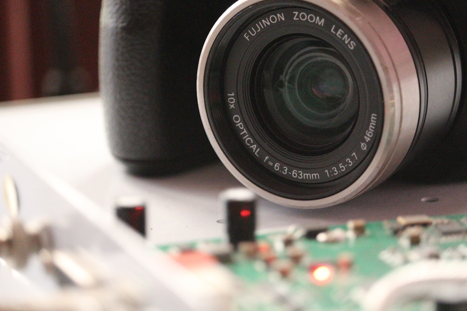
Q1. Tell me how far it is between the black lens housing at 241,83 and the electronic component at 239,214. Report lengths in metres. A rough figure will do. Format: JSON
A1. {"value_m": 0.04}

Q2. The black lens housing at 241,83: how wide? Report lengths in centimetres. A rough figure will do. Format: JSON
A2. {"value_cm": 5}

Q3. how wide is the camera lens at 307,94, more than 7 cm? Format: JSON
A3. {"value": false}

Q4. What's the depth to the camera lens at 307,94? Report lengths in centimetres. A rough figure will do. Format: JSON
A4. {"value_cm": 24}

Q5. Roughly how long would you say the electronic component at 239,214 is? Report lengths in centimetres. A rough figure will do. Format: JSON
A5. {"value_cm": 1}

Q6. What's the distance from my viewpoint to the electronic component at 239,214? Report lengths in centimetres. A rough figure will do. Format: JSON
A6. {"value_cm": 21}

